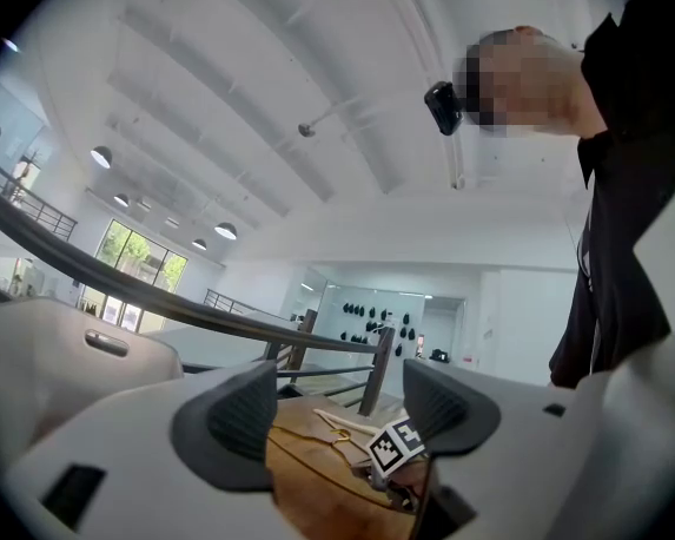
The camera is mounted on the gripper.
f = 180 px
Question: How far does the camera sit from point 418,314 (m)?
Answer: about 3.64 m

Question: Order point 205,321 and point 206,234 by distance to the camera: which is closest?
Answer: point 205,321

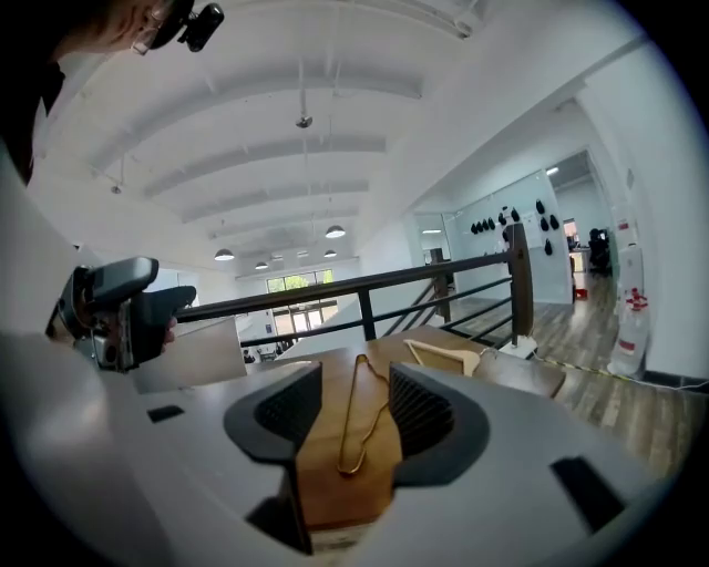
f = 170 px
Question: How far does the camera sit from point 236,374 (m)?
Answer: about 0.37 m

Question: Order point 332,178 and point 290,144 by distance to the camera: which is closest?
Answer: point 290,144

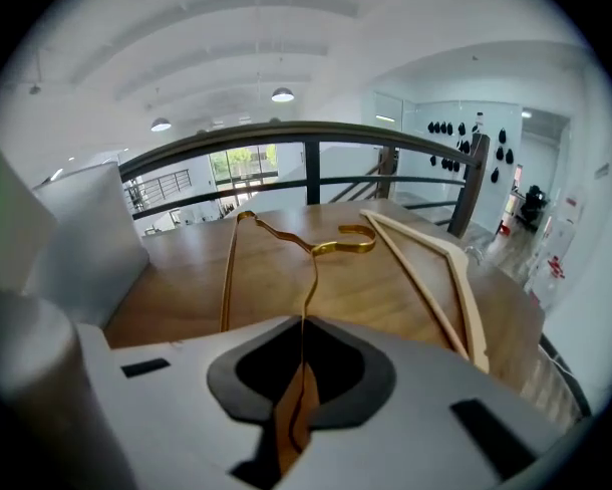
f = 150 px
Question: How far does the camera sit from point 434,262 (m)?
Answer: about 0.23 m

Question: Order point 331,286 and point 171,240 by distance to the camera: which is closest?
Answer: point 331,286

